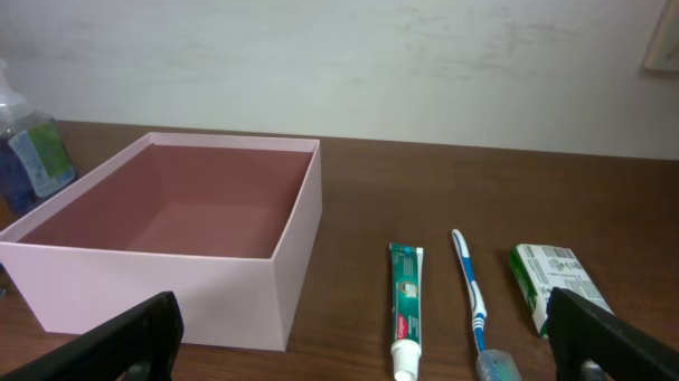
Operator: If a left-to-right scan line sweeps across the photo, does it pass the gripper after or before the toothbrush seen at (461, 246)?
Robot: Before.
Operator: If the robot turns its camera a little to the left, does the container seen at (187, 219) move toward the middle of the view?
Robot: Yes.
Operator: After the wrist spins the camera 360 degrees about its viewing axis, where does the toothbrush seen at (461, 246) appear, left or right?
Robot: Right.
Operator: Suppose you tipped the photo onto its side so its top edge faced right. Which of the toothbrush seen at (461, 246) or the toothpaste tube seen at (406, 348) would sit nearer the left edge?
Robot: The toothpaste tube.
